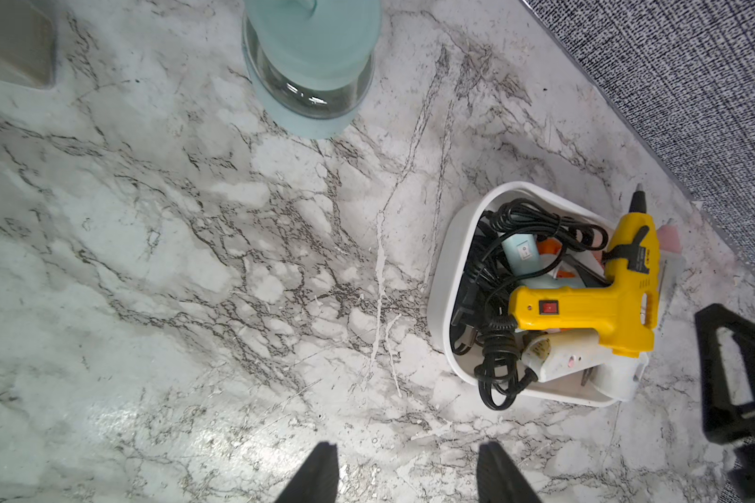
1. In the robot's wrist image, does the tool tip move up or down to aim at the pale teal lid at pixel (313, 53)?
up
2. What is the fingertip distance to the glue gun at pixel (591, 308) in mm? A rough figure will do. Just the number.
193
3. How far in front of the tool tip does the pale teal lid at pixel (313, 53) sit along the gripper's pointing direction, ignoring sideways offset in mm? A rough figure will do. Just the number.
123
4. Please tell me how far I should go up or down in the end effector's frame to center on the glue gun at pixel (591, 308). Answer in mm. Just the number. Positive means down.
33
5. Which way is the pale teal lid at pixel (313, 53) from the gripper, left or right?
left
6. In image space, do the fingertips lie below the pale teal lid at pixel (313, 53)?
yes
